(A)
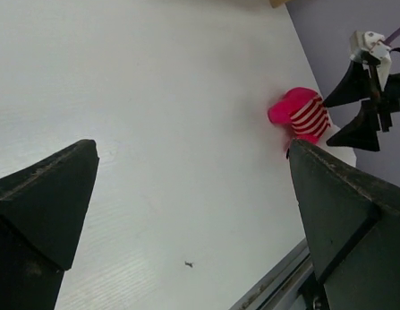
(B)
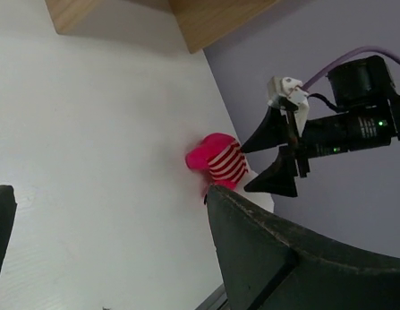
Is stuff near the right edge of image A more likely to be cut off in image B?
no
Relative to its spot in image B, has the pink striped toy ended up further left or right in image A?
right
